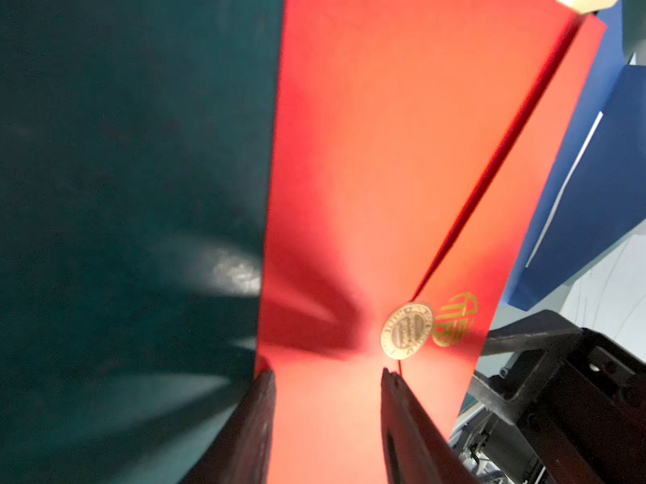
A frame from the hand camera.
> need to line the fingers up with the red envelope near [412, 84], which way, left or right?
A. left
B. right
B
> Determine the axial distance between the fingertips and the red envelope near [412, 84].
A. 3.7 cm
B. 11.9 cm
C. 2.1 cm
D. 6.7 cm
C
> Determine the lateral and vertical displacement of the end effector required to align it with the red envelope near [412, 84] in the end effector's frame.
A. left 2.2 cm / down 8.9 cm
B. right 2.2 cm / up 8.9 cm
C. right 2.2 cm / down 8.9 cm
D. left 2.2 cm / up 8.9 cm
B
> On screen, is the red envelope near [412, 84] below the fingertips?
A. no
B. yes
A
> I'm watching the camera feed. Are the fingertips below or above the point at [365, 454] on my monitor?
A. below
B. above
B
